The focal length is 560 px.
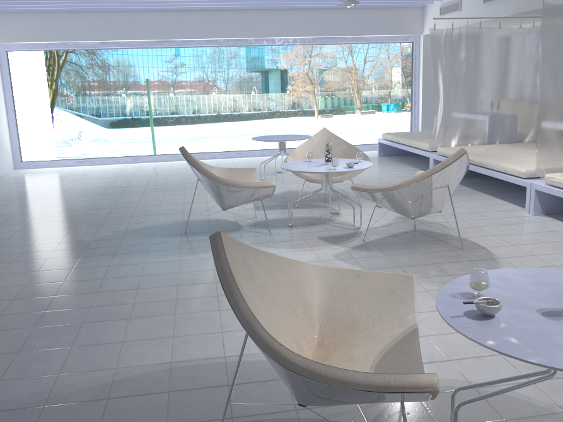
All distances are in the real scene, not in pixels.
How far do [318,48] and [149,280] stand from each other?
8.51 m

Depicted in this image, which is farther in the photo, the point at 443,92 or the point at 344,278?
the point at 443,92

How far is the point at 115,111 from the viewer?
10877 mm

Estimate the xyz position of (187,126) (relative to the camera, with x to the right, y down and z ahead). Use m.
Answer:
(-1.87, -1.68, 11.14)

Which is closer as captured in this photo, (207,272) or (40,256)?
(207,272)

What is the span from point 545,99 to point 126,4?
20.6 ft

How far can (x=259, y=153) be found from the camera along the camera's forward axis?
32.3 feet

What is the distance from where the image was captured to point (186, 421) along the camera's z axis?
2150 millimetres

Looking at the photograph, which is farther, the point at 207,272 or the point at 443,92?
the point at 443,92

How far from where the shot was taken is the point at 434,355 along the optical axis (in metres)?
2.59

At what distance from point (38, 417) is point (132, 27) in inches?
308

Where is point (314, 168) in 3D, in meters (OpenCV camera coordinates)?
(0.29, -0.36, 4.77)

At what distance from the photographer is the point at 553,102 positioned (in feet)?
16.2

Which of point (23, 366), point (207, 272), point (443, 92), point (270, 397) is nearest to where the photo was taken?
point (270, 397)

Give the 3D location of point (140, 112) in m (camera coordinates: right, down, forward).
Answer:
(-2.76, -1.93, 10.95)

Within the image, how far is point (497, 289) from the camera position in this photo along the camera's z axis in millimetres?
1930

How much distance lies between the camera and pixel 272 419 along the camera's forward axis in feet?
7.04

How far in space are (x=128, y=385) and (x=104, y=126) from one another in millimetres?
9238

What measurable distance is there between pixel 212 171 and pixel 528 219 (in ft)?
9.47

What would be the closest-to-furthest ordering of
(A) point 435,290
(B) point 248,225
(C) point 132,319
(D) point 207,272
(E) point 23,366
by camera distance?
(E) point 23,366
(C) point 132,319
(A) point 435,290
(D) point 207,272
(B) point 248,225

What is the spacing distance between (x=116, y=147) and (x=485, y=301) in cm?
1019

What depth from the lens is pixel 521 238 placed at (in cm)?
439

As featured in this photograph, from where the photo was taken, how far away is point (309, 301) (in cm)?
224
